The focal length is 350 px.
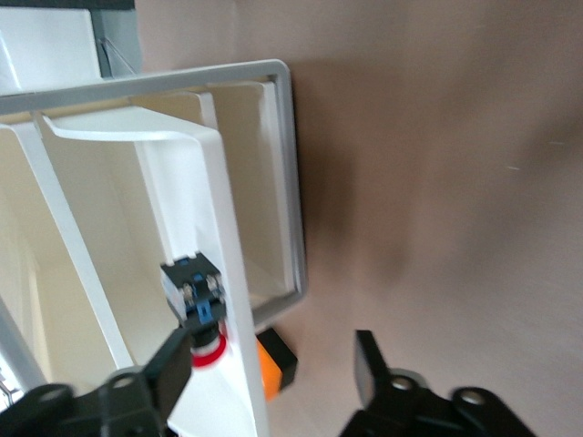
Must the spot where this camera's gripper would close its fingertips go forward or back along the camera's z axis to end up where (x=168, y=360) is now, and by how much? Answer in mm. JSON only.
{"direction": "back", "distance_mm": 38}

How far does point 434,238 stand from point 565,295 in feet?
0.288

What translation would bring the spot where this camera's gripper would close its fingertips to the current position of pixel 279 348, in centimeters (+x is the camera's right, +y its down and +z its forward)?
(-1.3, 13.1, 37.8)

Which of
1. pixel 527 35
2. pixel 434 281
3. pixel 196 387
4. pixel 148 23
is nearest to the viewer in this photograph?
pixel 527 35

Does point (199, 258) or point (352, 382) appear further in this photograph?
point (352, 382)

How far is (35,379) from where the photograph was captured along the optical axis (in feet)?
0.912

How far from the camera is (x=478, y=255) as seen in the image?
24.6cm

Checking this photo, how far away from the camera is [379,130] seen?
0.284 m

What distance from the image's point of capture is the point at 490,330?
0.256m

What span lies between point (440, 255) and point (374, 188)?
7.8 cm

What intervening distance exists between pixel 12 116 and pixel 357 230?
280 millimetres

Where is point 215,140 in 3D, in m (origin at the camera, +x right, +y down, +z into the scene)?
(-0.039, -0.040, 0.173)

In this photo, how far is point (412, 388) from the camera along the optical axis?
109mm

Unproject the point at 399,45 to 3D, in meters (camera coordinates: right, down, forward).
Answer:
(0.074, -0.126, 0.248)

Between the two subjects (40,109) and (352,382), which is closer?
(40,109)

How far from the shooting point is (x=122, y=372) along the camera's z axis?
0.114 meters

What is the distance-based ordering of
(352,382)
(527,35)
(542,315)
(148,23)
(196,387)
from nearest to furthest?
(527,35) < (542,315) < (196,387) < (352,382) < (148,23)

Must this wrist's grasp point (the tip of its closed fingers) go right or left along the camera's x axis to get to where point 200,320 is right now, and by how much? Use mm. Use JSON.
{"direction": "left", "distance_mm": 48}

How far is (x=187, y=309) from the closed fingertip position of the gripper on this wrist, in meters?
0.073

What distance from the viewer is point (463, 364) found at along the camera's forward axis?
0.936 feet

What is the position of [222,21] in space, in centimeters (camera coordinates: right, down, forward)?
(-8.6, -24.0, 41.9)

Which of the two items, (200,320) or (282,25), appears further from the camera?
(282,25)

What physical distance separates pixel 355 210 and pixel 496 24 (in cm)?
17.9

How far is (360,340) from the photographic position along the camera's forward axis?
144 mm

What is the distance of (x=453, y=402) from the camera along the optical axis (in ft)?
0.335

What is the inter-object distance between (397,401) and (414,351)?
0.812ft

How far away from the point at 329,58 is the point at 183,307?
23.4 cm
